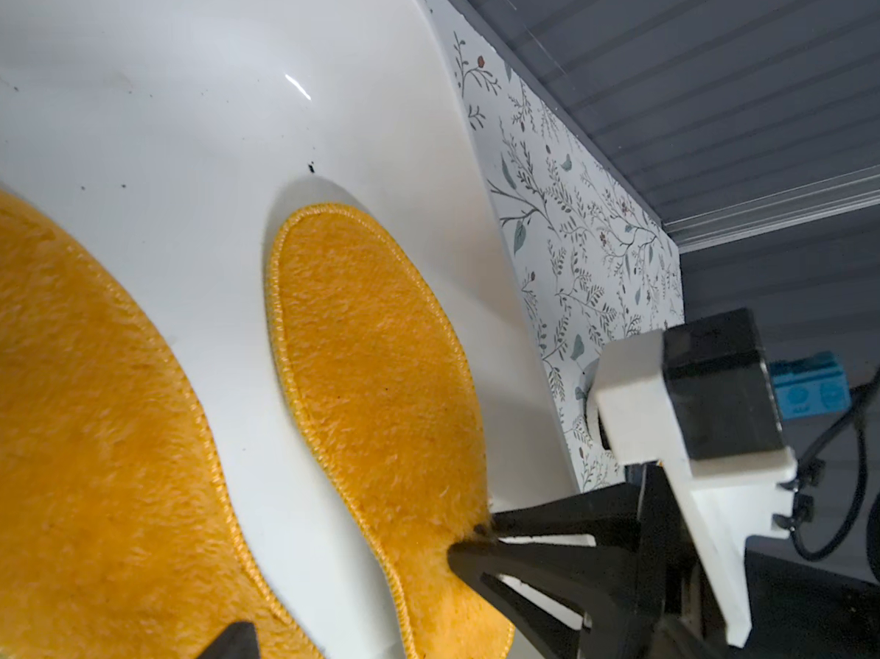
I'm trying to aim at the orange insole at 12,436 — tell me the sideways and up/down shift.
11.7 centimetres left, then 1.2 centimetres up
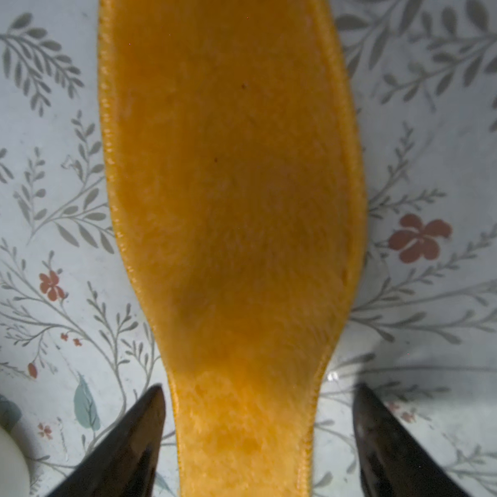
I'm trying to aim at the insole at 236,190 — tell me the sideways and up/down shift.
0.8 centimetres left, then 6.4 centimetres up
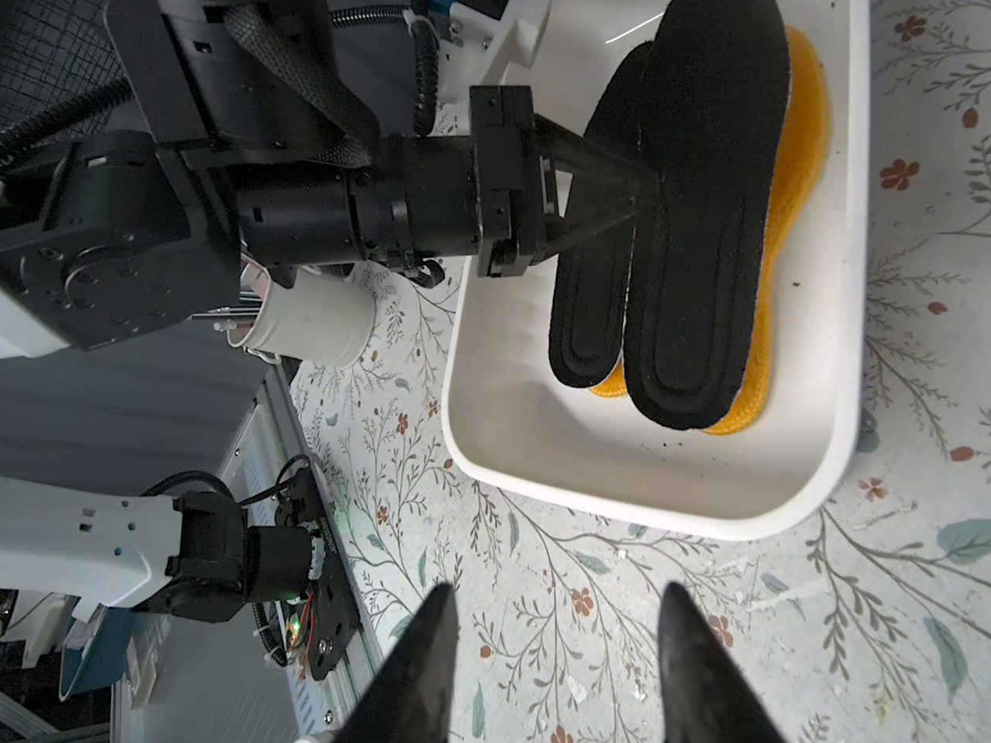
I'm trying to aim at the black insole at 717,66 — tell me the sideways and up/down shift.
8.0 centimetres right, then 7.3 centimetres up
